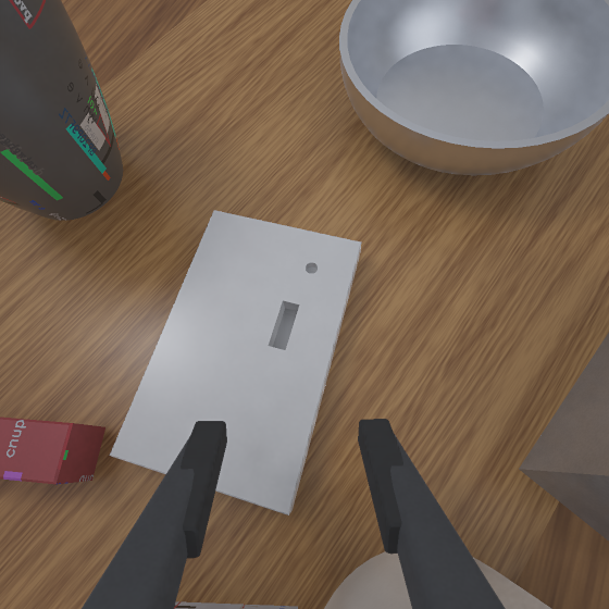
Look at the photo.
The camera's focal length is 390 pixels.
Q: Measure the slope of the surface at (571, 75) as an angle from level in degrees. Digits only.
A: 54
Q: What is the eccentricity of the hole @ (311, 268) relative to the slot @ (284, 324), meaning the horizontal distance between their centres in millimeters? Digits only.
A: 28
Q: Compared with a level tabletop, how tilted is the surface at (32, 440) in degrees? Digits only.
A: 0
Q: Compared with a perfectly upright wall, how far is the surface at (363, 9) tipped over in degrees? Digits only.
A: 5
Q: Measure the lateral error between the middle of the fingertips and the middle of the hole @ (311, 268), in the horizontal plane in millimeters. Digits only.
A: 69
